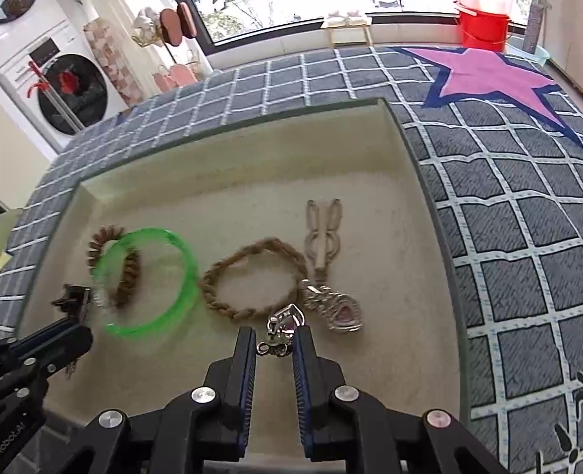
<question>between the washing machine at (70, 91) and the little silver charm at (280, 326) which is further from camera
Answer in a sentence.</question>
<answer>When the washing machine at (70, 91) and the little silver charm at (280, 326) are compared by camera distance, the farther is the washing machine.</answer>
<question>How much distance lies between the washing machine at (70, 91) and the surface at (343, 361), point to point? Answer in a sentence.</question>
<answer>The surface at (343, 361) lies at a distance from the washing machine at (70, 91) of about 178.7 cm.</answer>
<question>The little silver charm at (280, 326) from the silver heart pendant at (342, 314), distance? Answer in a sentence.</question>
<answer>A string stretched from the little silver charm at (280, 326) to the silver heart pendant at (342, 314) would measure 3.0 cm.</answer>
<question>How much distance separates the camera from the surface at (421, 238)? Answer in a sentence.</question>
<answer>The camera is separated from the surface at (421, 238) by 15.0 cm.</answer>
